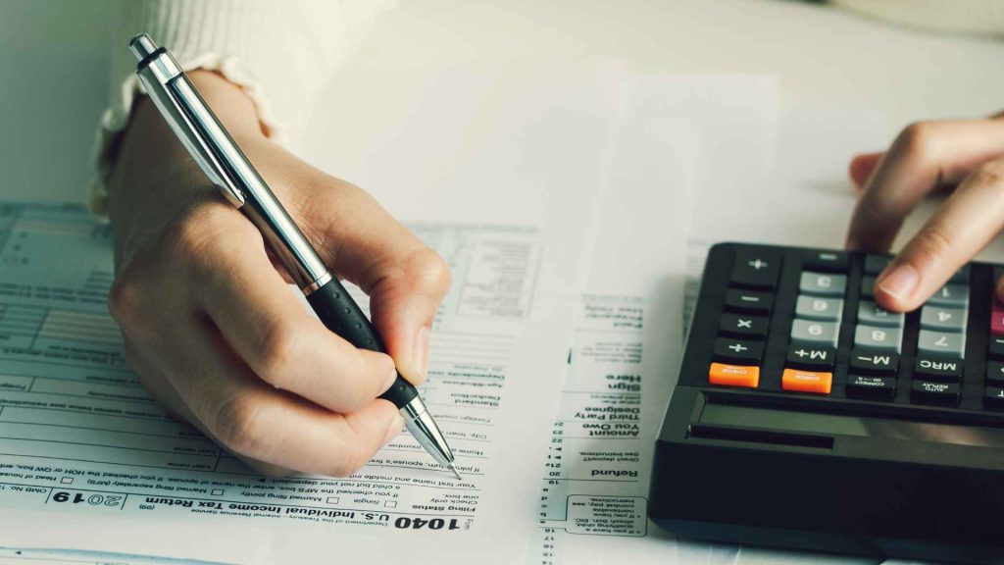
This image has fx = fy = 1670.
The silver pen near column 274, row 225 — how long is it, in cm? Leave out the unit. 13.7
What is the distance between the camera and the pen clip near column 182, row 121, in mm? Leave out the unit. 411
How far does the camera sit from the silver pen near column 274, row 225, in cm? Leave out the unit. 42.1
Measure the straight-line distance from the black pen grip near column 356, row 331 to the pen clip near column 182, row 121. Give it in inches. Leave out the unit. 2.6
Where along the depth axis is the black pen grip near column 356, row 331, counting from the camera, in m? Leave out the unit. 0.421
